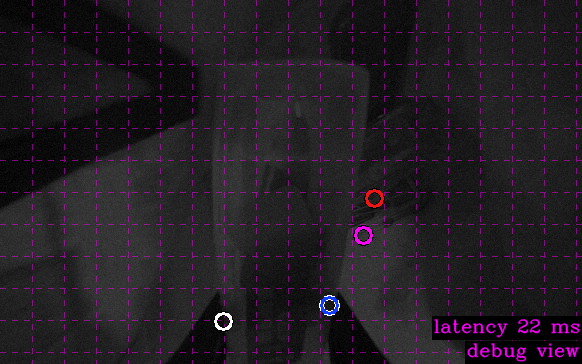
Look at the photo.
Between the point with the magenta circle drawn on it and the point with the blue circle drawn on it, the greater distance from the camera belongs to the point with the magenta circle drawn on it.
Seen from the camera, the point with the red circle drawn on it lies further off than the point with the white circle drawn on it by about 11.4 cm.
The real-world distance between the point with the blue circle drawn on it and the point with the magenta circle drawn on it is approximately 14.4 cm.
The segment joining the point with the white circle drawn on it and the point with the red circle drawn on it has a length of 16.2 cm.
